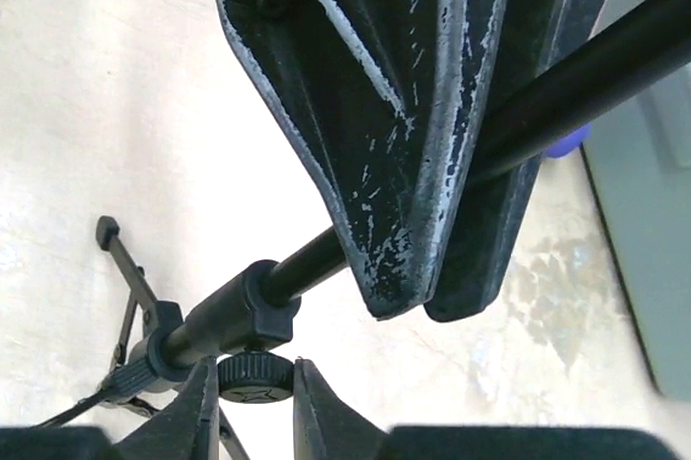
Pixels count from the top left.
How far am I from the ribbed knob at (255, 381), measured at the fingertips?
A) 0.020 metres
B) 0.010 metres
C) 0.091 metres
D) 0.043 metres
A
